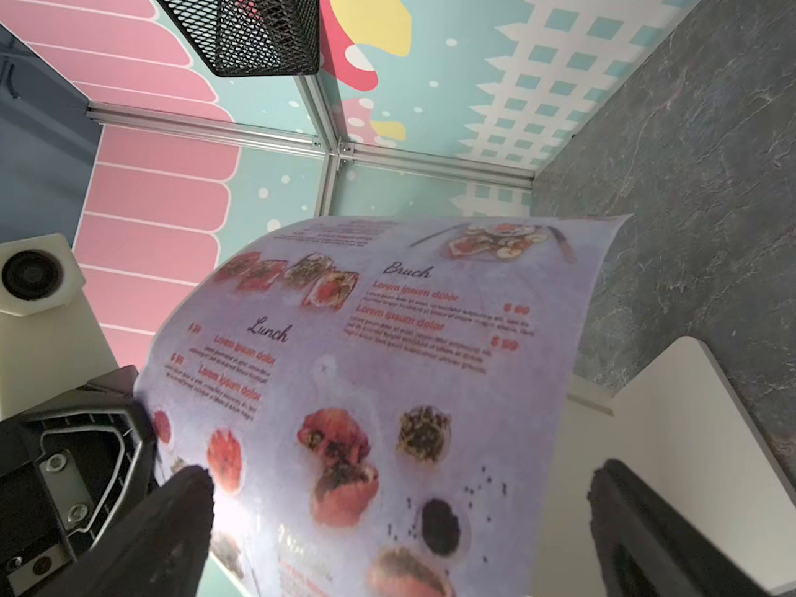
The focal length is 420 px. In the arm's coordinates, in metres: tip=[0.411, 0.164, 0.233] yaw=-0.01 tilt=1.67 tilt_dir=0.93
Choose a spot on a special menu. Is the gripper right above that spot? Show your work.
Special menu: pixel (383, 388)
Spot straight below the gripper: (403, 497)
Error right in the picture ≈ 0.021 m, after correcting for the viewing angle (in raw pixels, the point is left of the landing spot)
Error up in the picture ≈ 0.002 m
Picture right, in the arm's axes = (cos(yaw), sin(yaw)) = (cos(-0.01), sin(-0.01)) = (1.000, -0.010)
Picture up, in the arm's axes = (-sin(yaw), cos(yaw)) = (0.010, 1.000)
Move = error right × picture right + error up × picture up = 0.021 × (1.000, -0.010) + 0.002 × (0.010, 1.000) = (0.021, 0.002) m
Target = tip + move = (0.411, 0.164) + (0.021, 0.002) = (0.432, 0.166) m
Length of the move = √(0.021² + 0.002²) = 0.021 m
Lined up (within 0.02 m)? 0.021 ≥ 0.02, so no
